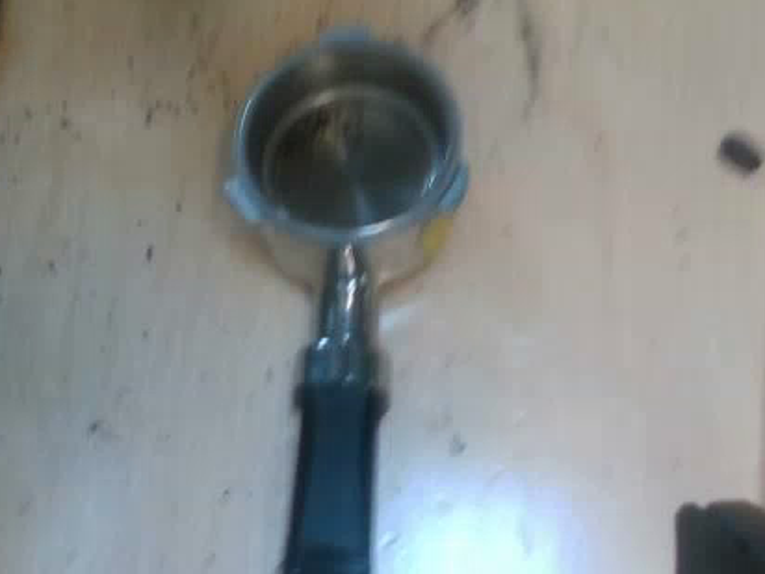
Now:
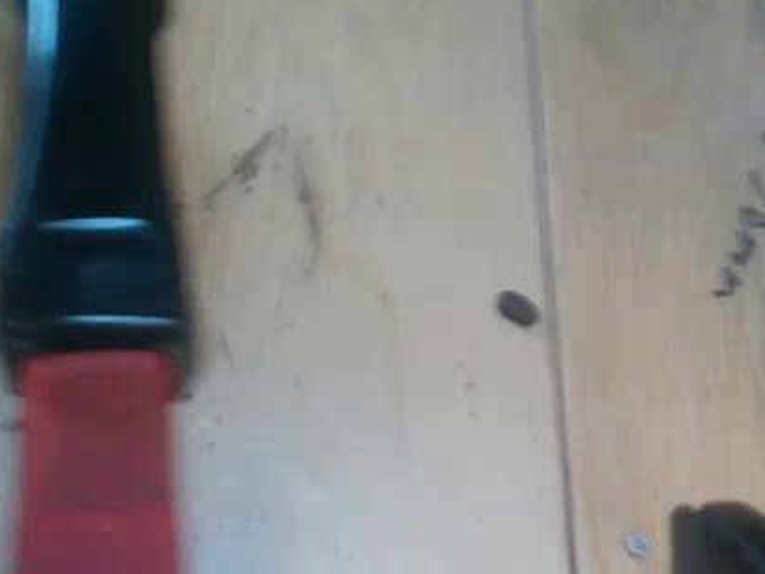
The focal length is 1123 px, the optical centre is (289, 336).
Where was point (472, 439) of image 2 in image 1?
[682, 289]
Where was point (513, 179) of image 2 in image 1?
[751, 10]
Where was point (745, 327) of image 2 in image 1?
out of view
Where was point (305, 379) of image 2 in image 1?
[514, 225]
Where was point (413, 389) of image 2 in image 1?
[624, 236]
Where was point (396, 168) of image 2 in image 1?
out of view
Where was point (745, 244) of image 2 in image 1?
out of view
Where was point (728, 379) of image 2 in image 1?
out of view
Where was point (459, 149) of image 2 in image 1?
out of view
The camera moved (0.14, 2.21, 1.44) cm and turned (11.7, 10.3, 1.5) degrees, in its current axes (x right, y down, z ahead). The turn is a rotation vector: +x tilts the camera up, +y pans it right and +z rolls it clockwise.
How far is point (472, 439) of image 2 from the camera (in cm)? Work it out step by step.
Same point in image 1: (682, 289)
Lens distortion: small
With the camera's turn undone = (682, 289) rotated by (-11.7, -10.3, -1.5) degrees = (471, 510)
Parallax in y = 510 − 439 = 71 px
Pixels from centre = 510 − 336 = 174 px
Depth = (focal length × move down − pixels from centre × move ahead) ÷ parallax = (1123 × 2.21 − 174 × 1.44) ÷ 71 = (2481.83 − 250.56) ÷ 71 = 2231.27 ÷ 71 = 31.4 cm
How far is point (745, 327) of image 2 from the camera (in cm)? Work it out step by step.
Same point in image 1: out of view, so can't triangulate
Depth by eye ≈ 33.2 cm
